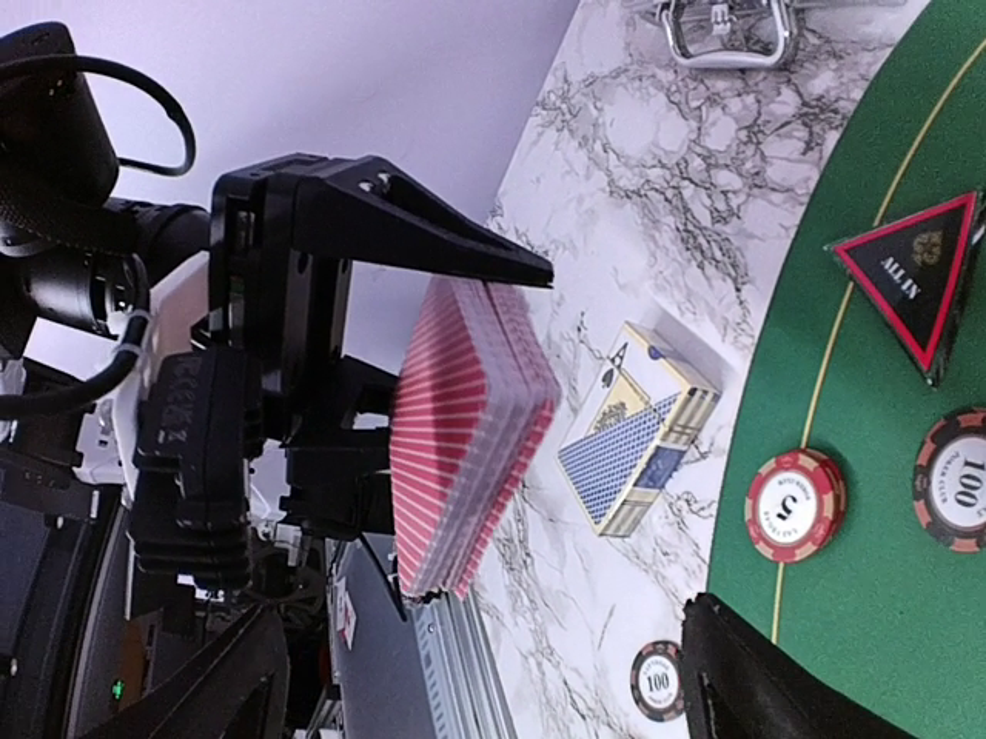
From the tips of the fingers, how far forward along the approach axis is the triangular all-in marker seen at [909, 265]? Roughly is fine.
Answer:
7 centimetres
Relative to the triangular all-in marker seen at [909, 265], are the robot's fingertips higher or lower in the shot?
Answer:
lower
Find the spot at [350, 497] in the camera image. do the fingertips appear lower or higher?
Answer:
lower
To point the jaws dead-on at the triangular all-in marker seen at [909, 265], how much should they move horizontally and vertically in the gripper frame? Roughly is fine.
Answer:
14 centimetres right, 6 centimetres up
